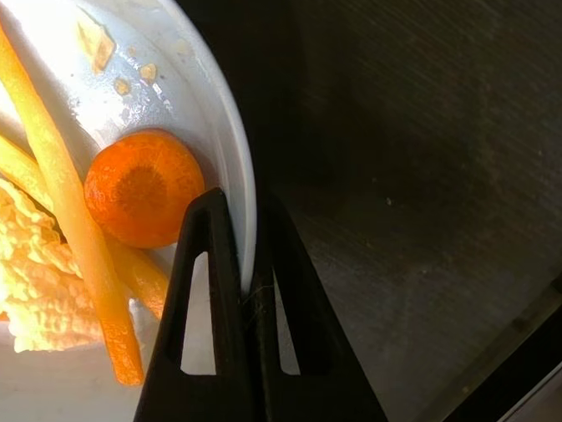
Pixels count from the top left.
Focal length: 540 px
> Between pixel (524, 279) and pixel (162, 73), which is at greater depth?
pixel (524, 279)
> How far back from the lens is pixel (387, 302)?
15.9 cm
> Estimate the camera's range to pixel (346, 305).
15.8 cm
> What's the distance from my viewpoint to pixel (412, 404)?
17.2 cm
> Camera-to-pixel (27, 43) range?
11.6 cm
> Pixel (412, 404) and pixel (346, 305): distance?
4.1 cm
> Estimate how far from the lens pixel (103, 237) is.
12.5 cm
